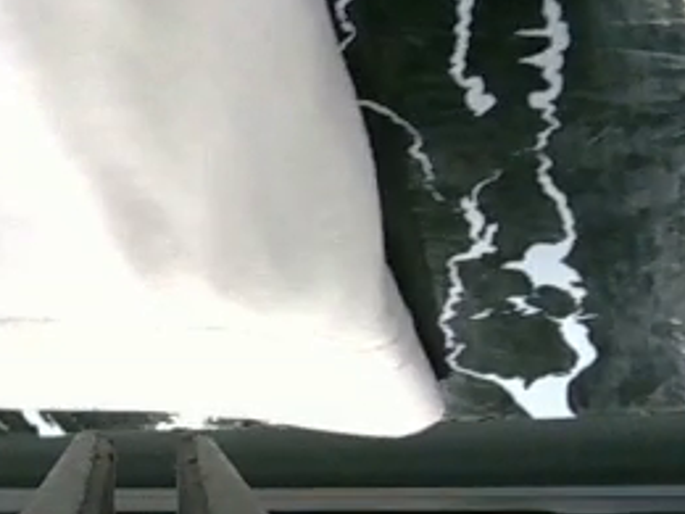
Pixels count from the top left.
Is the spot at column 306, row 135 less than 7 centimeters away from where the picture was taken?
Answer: Nope.
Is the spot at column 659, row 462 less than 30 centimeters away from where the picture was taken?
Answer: Yep.
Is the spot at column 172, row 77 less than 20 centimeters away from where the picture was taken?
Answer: Yep.
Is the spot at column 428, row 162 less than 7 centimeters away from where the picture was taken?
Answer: Nope.
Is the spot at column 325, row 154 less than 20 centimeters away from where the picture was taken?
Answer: Yep.
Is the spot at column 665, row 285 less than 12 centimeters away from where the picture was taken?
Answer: Nope.
